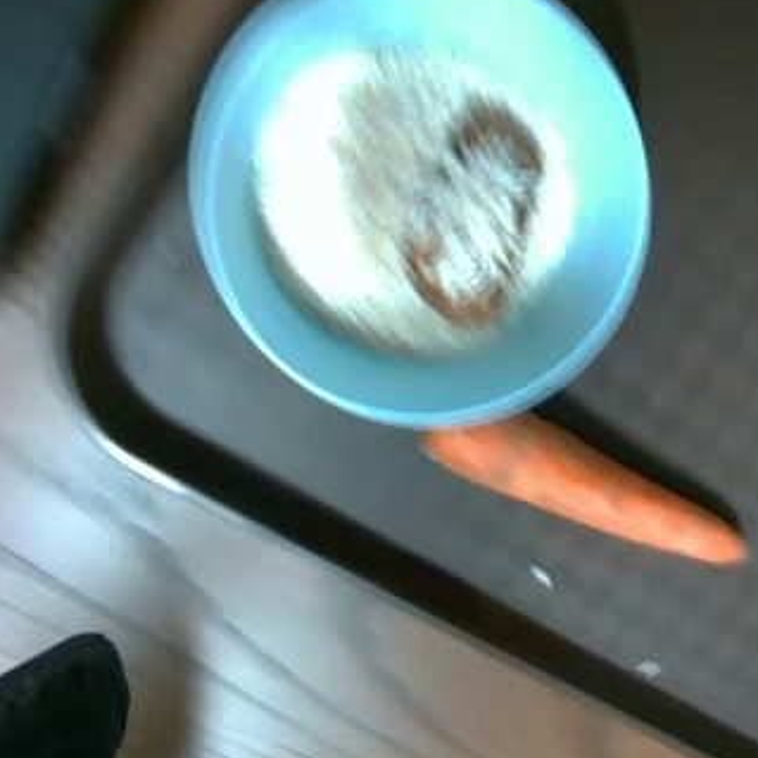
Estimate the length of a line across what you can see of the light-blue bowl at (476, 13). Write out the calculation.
True size ≈ 12.3 cm
Edge pixels: (191, 198), (649, 198)
Size in pixels = 649 - 191 = 458 px
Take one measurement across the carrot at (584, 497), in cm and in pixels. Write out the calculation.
True size ≈ 2.4 cm
Edge pixels: (575, 521), (601, 455)
Size in pixels = √((601 - 575)² + (521 - 455)²) = 71 px
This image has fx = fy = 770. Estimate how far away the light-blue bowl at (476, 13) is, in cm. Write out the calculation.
Distance = focal length × true size / size in pixels = 770 × 12.3 / 458 = 20.7 cm
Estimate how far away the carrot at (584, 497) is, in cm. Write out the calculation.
Distance = focal length × true size / size in pixels = 770 × 2.4 / 71 = 26.0 cm
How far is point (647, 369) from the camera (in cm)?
27.9
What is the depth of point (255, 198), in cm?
22.4
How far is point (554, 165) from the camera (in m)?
0.236
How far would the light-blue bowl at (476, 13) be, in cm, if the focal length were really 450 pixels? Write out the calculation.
Distance = focal length × true size / size in pixels = 450 × 12.3 / 458 = 12.1 cm
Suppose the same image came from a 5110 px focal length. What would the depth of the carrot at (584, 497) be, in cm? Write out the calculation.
Distance = focal length × true size / size in pixels = 5110 × 2.4 / 71 = 172.7 cm
